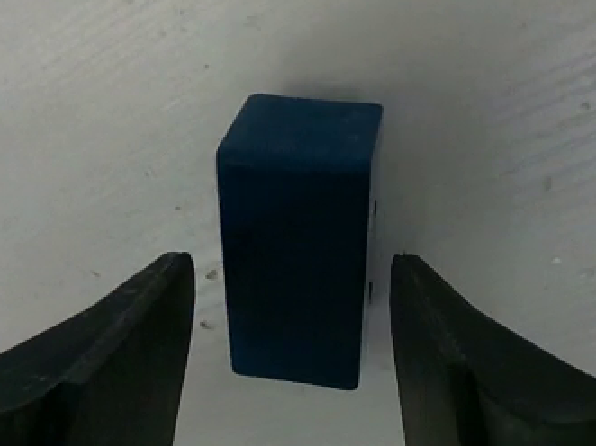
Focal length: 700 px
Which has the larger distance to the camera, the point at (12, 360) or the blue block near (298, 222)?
the blue block near (298, 222)

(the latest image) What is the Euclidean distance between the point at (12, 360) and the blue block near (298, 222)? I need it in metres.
0.061 m

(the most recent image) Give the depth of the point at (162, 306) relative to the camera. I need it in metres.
0.122 m

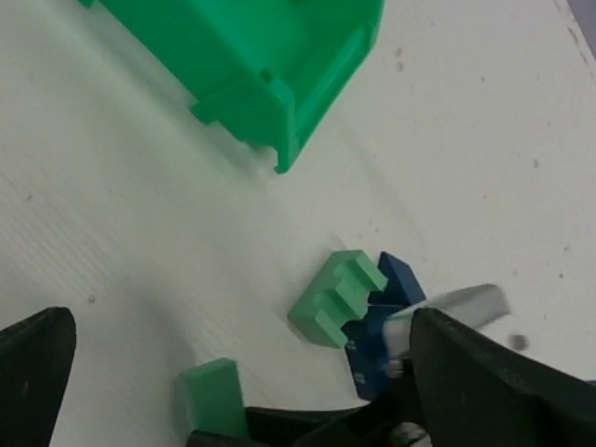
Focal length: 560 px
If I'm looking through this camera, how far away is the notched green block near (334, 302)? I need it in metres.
0.355 m

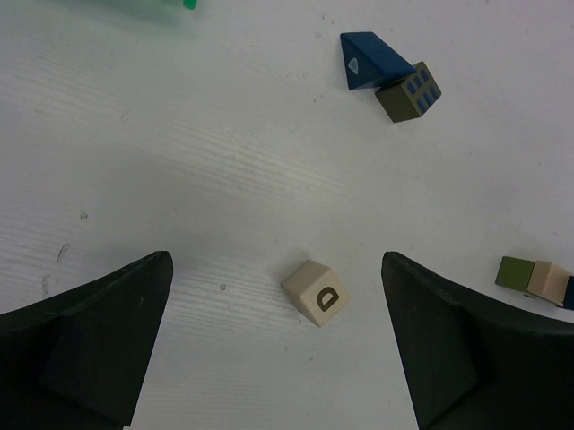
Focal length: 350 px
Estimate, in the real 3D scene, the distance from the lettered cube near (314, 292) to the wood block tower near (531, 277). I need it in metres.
0.230 m

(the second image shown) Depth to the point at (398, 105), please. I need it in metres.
0.429 m

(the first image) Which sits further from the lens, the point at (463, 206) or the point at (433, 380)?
the point at (463, 206)

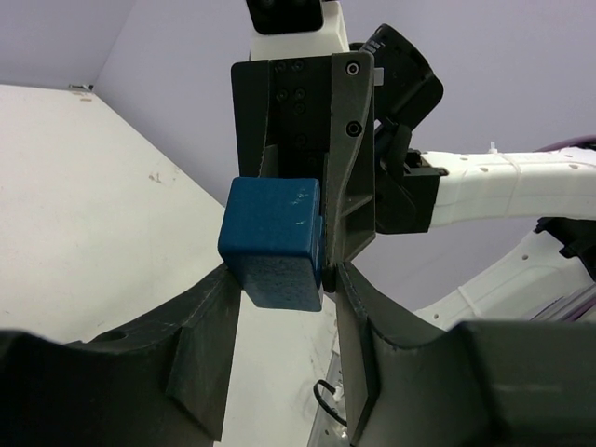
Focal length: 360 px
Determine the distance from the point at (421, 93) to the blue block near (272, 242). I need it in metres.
0.225 m

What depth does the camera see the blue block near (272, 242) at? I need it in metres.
0.113 m

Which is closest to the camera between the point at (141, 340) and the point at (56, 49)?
the point at (141, 340)

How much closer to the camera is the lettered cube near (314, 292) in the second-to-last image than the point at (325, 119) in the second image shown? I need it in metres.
0.163 m

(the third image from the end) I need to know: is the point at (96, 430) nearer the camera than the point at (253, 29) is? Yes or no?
yes

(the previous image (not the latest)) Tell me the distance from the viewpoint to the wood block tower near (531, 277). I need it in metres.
0.323 m

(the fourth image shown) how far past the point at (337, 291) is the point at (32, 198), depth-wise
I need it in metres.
0.350 m

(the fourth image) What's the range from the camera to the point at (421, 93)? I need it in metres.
0.282 m

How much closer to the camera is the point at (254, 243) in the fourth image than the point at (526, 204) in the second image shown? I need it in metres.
0.390 m

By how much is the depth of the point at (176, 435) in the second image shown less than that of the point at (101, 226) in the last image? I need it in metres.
0.192 m

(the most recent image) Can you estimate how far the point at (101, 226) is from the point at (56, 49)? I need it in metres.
0.395 m

